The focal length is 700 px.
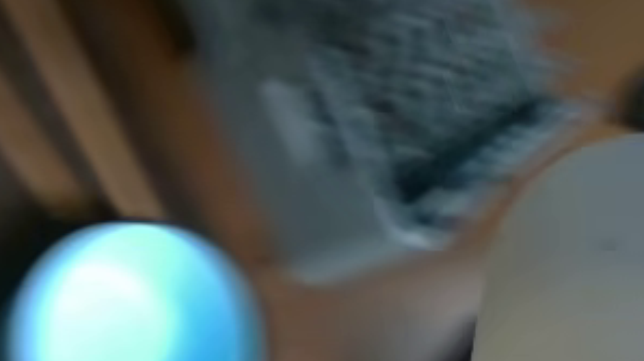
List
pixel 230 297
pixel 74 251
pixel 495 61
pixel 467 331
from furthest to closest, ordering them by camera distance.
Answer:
pixel 495 61 → pixel 467 331 → pixel 230 297 → pixel 74 251

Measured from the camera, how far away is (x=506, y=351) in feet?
0.291

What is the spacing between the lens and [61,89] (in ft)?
1.372

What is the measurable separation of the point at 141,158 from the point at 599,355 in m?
0.395

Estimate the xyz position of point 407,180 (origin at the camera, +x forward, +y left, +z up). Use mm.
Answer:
(598, -74, 0)

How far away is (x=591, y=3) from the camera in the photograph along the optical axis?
0.839 m

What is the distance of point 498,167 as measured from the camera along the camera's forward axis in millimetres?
566

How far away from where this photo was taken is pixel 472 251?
0.696 m

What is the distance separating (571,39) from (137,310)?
671 mm

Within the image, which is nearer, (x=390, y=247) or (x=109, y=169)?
(x=109, y=169)

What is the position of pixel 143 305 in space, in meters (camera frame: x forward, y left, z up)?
(0.407, 0.097, -0.070)

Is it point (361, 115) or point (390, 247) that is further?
point (361, 115)

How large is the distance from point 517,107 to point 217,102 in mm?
411

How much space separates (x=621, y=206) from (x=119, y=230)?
301 millimetres

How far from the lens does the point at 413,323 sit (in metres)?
0.595

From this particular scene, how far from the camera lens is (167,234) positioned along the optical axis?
0.382 meters

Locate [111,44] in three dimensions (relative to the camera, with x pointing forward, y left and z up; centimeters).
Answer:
(45.2, 12.2, 8.0)

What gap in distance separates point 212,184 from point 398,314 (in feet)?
0.659

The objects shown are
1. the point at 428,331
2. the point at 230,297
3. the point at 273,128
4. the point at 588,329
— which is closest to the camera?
the point at 588,329

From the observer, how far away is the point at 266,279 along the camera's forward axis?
489 mm

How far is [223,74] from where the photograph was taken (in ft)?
1.547

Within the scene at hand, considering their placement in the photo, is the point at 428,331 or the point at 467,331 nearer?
the point at 428,331
